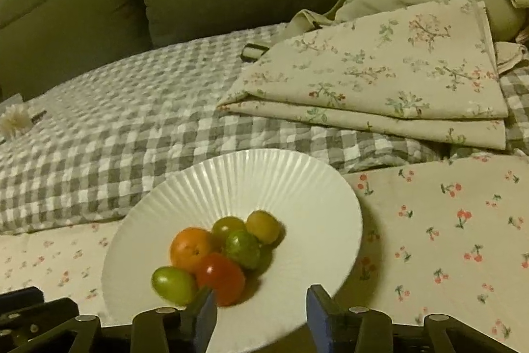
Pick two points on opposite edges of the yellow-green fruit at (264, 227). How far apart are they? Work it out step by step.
Physical size ≈ 2.9 cm
Edge pixels: (250, 215), (277, 238)
Size in the image = √((277 - 250)² + (238 - 215)²) = 35 px
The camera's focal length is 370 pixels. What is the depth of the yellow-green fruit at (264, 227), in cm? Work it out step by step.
Depth = focal length × physical size / size in the image = 370 × 2.9 / 35 = 30.7 cm
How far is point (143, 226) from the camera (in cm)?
32.6
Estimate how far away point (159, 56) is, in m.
0.714
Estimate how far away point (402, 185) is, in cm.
29.4
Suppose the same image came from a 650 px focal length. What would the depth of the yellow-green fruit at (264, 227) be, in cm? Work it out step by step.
Depth = focal length × physical size / size in the image = 650 × 2.9 / 35 = 53.9 cm
